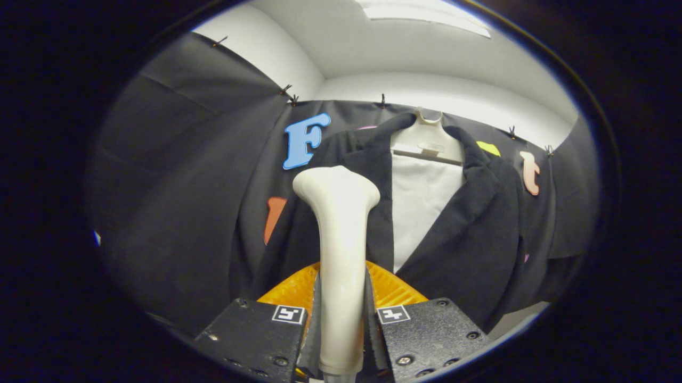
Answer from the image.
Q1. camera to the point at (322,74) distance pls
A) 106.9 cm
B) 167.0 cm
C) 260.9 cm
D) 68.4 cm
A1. B

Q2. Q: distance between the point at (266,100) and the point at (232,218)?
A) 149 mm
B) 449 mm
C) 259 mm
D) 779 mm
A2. D

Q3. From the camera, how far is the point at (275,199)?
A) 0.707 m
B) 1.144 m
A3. A

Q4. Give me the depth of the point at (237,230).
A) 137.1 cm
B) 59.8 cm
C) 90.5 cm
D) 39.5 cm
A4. B

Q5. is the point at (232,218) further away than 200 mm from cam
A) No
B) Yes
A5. B

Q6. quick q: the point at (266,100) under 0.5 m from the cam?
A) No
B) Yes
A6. A

